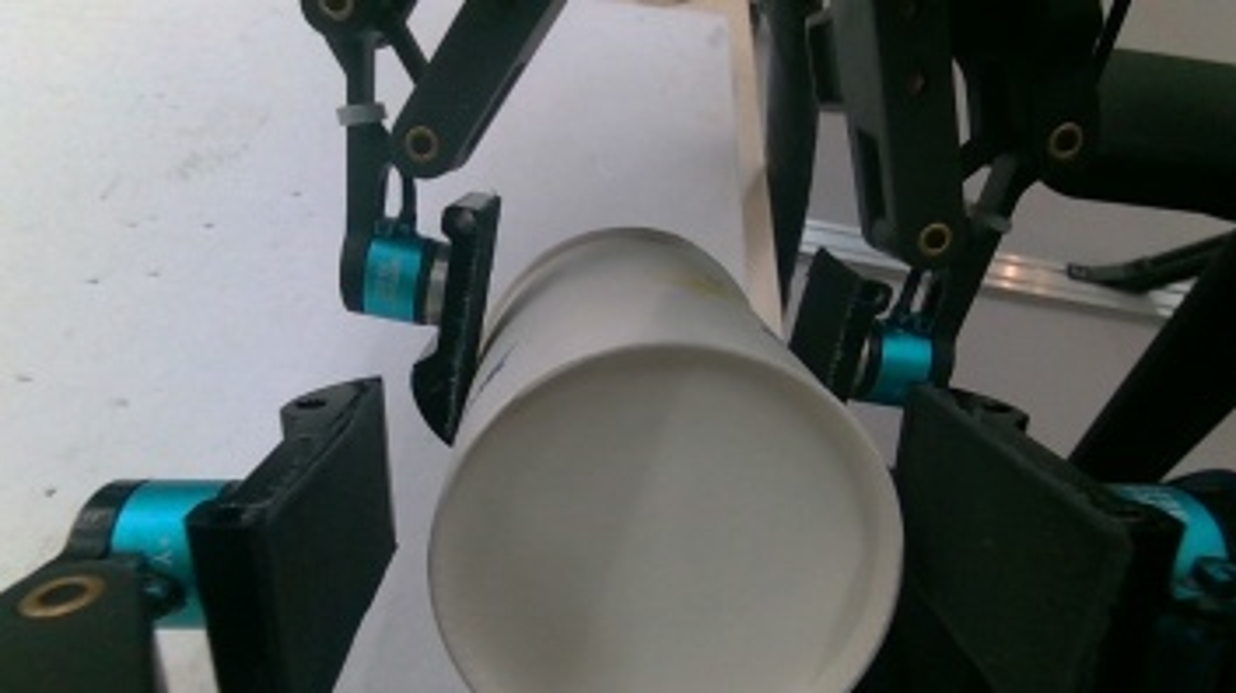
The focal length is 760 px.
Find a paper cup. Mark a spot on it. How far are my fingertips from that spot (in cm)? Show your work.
Where the fingertips would meet: at (644, 461), depth ≈ 11.2 cm
Paper cup: at (663, 537), depth ≈ 7.4 cm
Ahead = object depth − fingertip depth = 7.4 − 11.2 = -3.8 cm
Right of the fingertips ≈ -0.2 cm
Down from the fingertips ≈ 0.5 cm
Distance = √(ahead² + right² + down²) = √((-3.8)² + (-0.2)² + 0.5²) = 3.8 cm
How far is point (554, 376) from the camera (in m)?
0.069
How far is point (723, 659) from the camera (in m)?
0.077
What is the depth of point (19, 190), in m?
0.278
